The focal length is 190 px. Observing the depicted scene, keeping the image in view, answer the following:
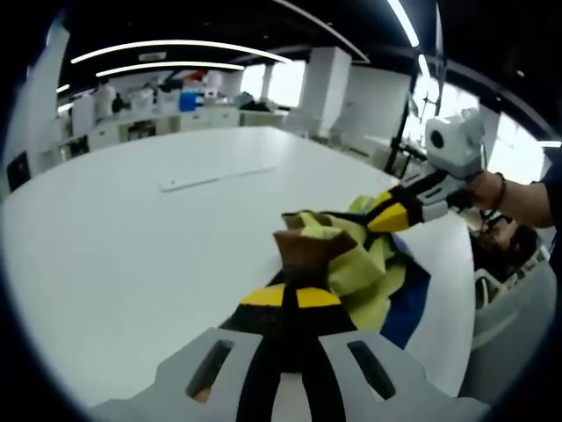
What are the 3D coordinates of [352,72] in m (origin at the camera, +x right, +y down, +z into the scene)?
(1.736, -3.591, 3.827)

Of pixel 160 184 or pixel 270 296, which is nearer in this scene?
pixel 270 296

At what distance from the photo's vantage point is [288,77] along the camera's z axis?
4.630 meters

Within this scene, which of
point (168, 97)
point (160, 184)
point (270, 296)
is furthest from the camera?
point (168, 97)

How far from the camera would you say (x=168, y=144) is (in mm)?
571

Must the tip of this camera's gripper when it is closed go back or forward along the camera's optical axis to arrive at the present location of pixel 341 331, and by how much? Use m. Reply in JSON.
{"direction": "back", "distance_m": 0.062}

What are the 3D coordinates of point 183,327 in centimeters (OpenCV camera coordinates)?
(-9.7, 11.1, 12.5)

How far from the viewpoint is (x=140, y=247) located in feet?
0.612

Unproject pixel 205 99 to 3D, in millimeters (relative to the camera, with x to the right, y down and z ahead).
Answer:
(-2030, -2652, 3760)

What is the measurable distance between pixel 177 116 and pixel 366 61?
4.531 metres

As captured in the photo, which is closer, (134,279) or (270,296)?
(270,296)

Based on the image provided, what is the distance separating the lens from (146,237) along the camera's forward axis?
203 millimetres

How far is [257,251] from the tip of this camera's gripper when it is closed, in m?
0.113

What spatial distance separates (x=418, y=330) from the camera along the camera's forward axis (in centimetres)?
14.4

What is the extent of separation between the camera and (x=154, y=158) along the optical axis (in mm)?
441

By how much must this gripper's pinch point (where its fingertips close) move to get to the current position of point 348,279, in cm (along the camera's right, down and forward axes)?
(5.0, 0.7, 1.0)

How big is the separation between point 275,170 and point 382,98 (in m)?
4.650

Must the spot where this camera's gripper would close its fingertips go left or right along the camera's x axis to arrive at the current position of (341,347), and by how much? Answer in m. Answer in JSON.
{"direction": "right", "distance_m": 0.022}

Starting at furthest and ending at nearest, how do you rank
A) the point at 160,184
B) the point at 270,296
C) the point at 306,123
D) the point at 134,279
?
the point at 306,123, the point at 160,184, the point at 134,279, the point at 270,296

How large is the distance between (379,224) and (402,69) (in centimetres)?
505.4

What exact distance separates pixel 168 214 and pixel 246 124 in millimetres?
2917

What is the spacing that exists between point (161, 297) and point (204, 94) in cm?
567.5

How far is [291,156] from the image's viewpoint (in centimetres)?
61.4

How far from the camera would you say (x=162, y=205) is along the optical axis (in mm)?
273

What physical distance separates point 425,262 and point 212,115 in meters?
2.366

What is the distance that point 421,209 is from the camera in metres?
0.165

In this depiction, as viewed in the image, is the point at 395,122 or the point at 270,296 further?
the point at 395,122
